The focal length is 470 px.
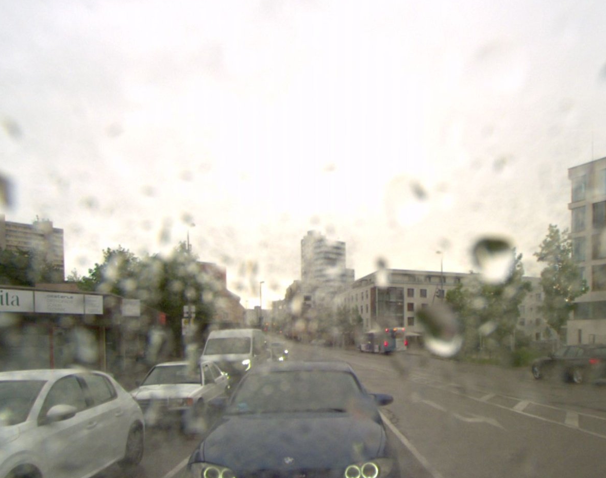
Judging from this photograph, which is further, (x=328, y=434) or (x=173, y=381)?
(x=173, y=381)

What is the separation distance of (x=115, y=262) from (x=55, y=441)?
145ft

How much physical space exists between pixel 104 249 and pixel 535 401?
43294 mm

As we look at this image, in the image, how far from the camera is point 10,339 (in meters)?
18.4

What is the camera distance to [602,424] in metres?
8.65

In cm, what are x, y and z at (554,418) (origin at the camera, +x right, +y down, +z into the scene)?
(548, 383, 937)

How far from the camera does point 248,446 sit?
3655 mm

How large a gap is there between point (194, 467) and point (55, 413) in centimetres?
197

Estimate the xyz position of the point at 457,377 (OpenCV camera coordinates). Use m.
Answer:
(7.18, 6.34, 20.63)

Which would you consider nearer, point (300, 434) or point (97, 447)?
point (300, 434)

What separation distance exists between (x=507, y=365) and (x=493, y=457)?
76.9 feet

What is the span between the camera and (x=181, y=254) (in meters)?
47.1

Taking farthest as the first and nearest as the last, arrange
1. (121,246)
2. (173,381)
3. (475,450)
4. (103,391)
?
1. (121,246)
2. (173,381)
3. (475,450)
4. (103,391)

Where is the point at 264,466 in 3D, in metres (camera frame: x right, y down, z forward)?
(-0.29, 1.68, 3.23)

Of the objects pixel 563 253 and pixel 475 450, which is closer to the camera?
pixel 475 450

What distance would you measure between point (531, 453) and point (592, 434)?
2.08m

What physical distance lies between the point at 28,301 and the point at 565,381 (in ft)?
68.7

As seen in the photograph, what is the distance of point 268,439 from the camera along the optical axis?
378 cm

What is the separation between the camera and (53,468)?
4.21m

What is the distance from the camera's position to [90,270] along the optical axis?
43.9 m

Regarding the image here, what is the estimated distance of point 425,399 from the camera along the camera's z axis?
43.7 ft

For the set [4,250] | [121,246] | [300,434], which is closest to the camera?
[300,434]

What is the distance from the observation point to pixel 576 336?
48.9m
